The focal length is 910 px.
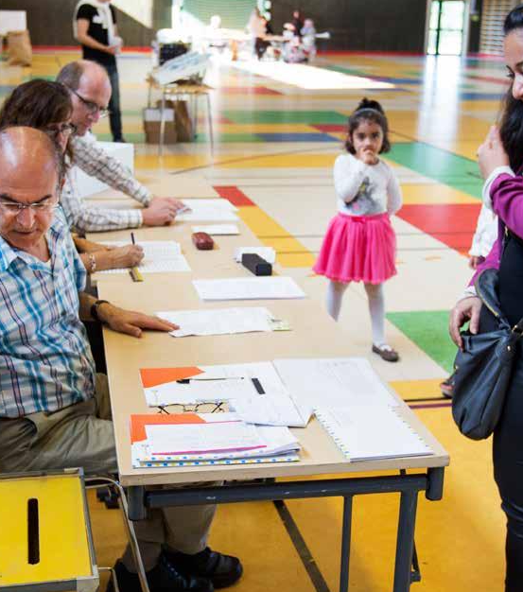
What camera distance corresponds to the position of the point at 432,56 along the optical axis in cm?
3021

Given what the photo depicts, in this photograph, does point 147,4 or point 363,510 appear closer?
point 363,510

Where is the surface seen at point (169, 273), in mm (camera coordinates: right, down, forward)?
(-340, -82, 3372)

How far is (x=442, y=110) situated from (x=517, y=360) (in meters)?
13.9

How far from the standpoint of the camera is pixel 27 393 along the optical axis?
2.53 meters

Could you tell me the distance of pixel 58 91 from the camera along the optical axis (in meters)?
3.22

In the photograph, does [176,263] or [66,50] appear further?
[66,50]

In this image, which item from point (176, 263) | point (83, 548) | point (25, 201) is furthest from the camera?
point (176, 263)

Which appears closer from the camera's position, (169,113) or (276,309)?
(276,309)

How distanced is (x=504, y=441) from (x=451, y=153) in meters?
9.43

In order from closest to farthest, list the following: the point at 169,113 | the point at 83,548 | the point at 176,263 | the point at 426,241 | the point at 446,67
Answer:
the point at 83,548
the point at 176,263
the point at 426,241
the point at 169,113
the point at 446,67

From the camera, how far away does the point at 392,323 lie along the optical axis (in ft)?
17.7

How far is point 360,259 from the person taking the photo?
464 cm

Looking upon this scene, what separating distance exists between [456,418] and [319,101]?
14.3 metres

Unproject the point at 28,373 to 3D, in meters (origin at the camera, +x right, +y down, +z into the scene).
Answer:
(-0.65, 0.21, 2.52)

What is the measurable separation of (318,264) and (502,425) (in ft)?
8.45

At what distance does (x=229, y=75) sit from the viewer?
20959 millimetres

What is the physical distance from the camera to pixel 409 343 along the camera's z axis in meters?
5.08

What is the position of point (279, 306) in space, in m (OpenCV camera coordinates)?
(0.06, 0.04, 3.02)

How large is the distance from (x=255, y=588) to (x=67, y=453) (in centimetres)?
84

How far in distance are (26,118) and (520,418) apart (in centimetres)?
195

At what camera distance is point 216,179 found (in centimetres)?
934

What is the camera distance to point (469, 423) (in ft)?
7.29
